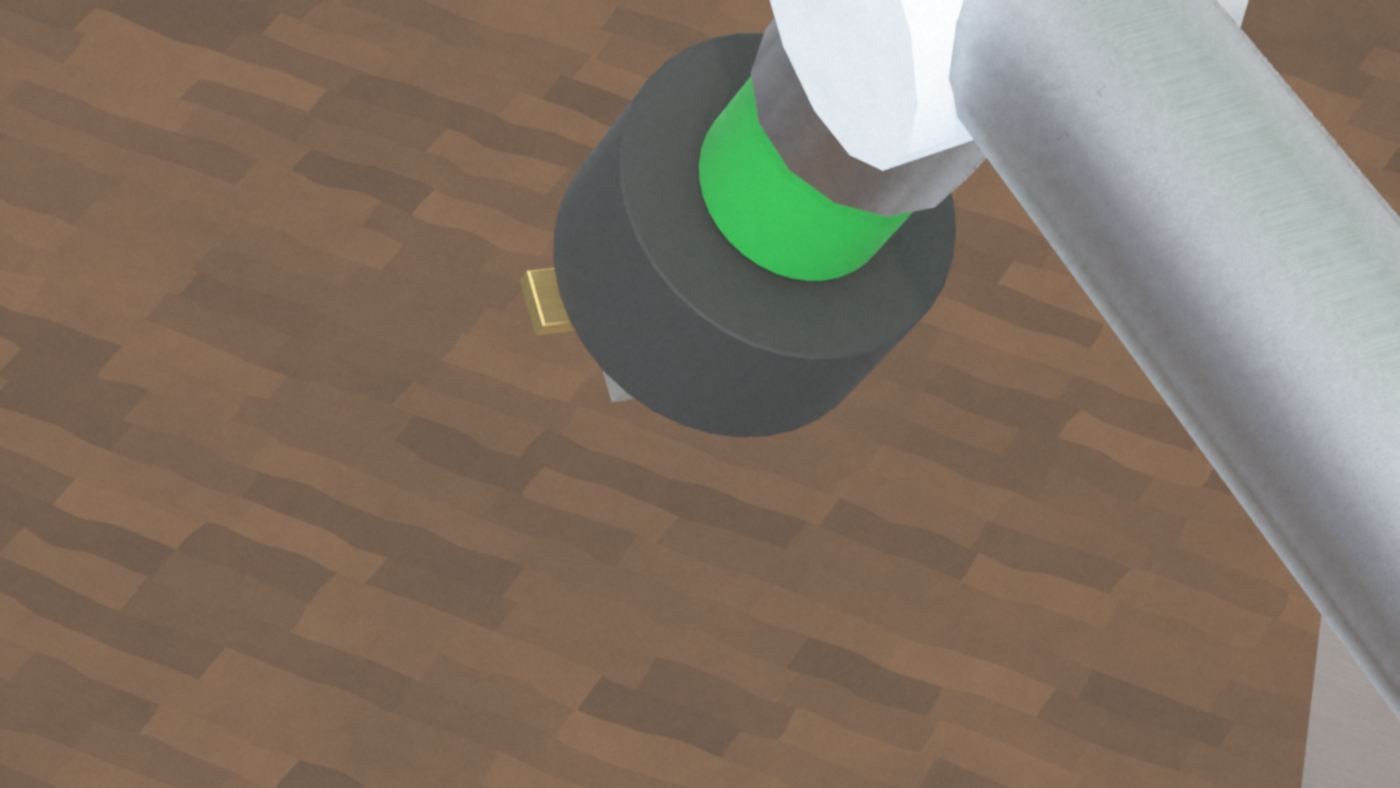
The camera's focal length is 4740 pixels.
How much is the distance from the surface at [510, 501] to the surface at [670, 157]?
Approx. 129 cm.
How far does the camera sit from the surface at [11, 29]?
Approx. 263 cm.
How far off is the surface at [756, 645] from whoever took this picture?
Approx. 229 cm.
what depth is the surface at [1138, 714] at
Approx. 225 cm.
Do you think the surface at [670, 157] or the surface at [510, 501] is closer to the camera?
The surface at [670, 157].
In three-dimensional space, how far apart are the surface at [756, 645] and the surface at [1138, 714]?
Approx. 19 cm.
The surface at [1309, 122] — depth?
Approx. 89 cm.
